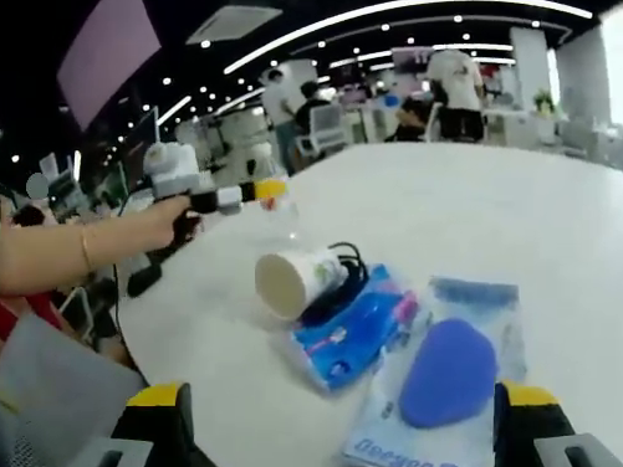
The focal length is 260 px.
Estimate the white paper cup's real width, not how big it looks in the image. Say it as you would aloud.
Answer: fifty-eight millimetres
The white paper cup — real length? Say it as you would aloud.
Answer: ninety-three millimetres
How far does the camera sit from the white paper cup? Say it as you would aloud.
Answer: two hundred fifty-four millimetres
